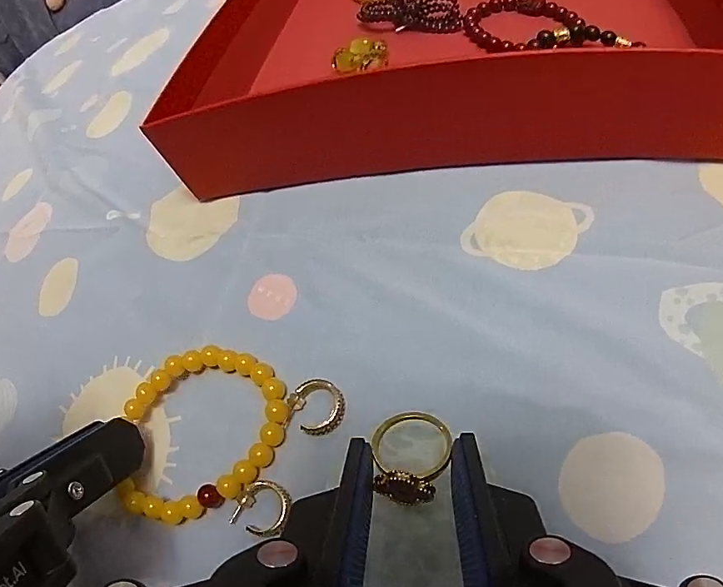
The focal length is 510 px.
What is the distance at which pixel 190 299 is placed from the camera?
19.8 cm

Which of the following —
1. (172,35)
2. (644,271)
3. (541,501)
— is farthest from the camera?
(172,35)

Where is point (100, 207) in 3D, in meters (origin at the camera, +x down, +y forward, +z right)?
(-0.049, 0.258, -0.145)

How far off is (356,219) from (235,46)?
0.140m

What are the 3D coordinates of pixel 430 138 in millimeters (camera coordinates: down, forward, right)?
(-56, 179, 24)

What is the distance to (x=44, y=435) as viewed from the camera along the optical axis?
0.189m

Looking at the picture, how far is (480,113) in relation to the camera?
165mm

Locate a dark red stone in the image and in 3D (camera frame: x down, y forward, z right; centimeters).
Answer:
(406,489), at (5.2, 13.1, 1.1)

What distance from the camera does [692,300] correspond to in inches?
5.32

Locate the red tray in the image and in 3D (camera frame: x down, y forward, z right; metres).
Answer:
(493, 119), at (-0.060, 0.166, 0.044)

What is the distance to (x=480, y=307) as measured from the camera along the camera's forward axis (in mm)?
157

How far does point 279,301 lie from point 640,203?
0.132m

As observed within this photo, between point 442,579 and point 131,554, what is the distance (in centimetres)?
10.7

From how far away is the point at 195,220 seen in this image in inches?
8.77

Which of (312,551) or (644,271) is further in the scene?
(644,271)

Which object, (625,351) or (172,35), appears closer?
(625,351)

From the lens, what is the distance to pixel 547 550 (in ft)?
0.239

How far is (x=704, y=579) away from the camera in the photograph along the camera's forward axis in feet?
0.197

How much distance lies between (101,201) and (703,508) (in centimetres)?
30.3
